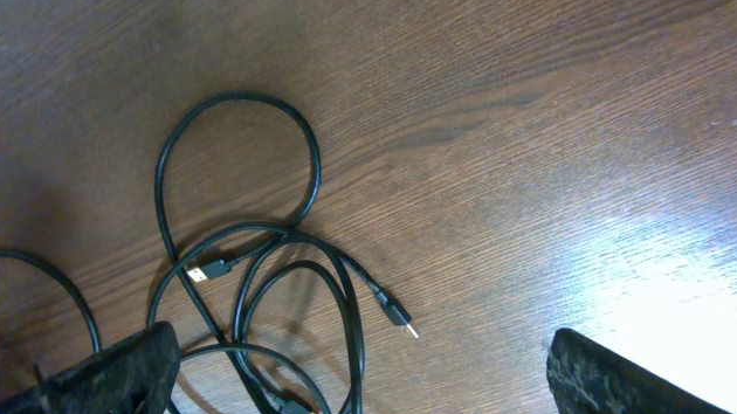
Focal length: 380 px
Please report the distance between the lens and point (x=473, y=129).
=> about 0.242 m
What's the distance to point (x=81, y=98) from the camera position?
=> about 0.288 m
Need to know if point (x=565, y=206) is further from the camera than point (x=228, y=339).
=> no
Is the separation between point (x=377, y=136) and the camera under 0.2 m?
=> no
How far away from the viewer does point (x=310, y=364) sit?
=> about 0.280 m
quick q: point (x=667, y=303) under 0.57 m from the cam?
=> yes
